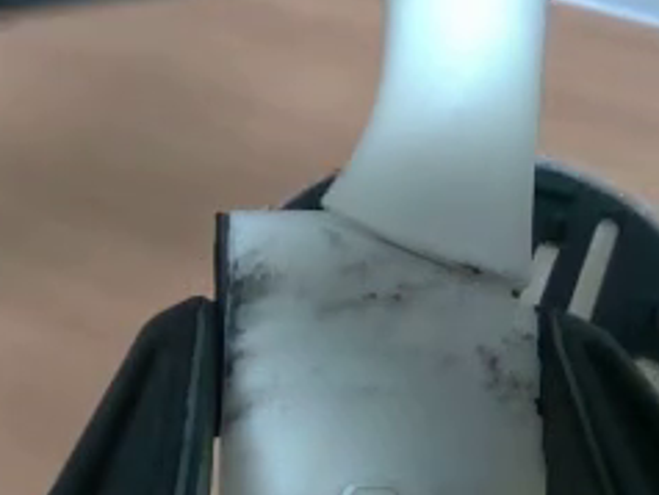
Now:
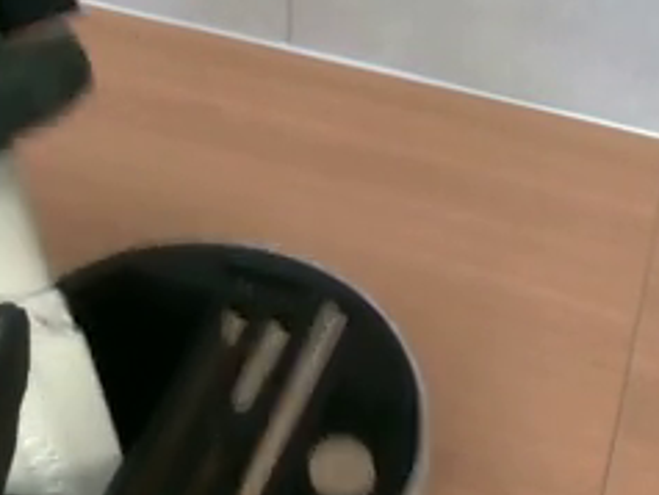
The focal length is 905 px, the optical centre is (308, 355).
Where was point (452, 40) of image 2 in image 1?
out of view
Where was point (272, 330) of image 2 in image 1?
[556, 274]
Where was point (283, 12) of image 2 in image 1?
out of view
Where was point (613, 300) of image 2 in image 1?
out of view
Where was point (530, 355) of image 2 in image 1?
out of view
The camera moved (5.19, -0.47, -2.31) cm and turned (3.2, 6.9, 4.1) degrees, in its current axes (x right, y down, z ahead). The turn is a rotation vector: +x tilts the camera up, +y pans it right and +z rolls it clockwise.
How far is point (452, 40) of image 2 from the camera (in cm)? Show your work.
In image 1: out of view, so can't triangulate
Depth by eye ≈ 71.9 cm
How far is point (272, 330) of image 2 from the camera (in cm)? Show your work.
In image 1: (556, 274)
Lens distortion: small
Corrected for the turn = (556, 274) rotated by (-3.2, -6.9, -4.1) degrees = (437, 313)
Shift in x = 437 − 272 = 165 px
Pixels from centre = 437 − 308 = 129 px
Depth = (focal length × move right − pixels from centre × move ahead) / shift = (905 × 5.19 − 129 × (-2.31)) / 165 = (4696.95 − (-297.99)) / 165 = 4994.94 / 165 = 30.3 cm
